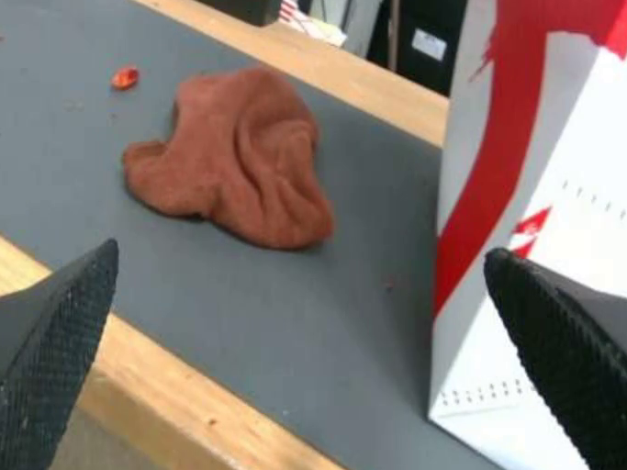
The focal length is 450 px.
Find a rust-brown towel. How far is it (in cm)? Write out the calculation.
Pixel: (234, 164)
Endpoints: (127, 180), (313, 151)
Span in the image = sqrt((313 - 127)^2 + (180 - 151)^2) = 188 px
True span: about 11.5 cm
Distance = focal length * true span / span in the image = 450 * 11.5 / 188 = 27.5 cm
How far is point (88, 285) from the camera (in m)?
0.10
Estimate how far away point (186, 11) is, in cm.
63.9
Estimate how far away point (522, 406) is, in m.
0.19
